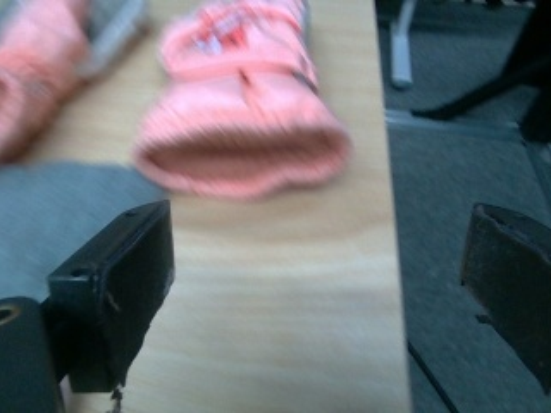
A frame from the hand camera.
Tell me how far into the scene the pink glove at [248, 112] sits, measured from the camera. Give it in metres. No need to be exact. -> Around 0.16 metres.
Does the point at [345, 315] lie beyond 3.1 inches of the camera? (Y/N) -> Y.
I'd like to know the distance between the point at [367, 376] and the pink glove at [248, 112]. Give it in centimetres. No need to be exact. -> Around 11 centimetres.
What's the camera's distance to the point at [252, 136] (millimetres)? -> Around 161 millimetres.
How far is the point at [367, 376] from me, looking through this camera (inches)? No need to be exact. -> Around 5 inches.
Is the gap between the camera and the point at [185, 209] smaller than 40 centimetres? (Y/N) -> Y.
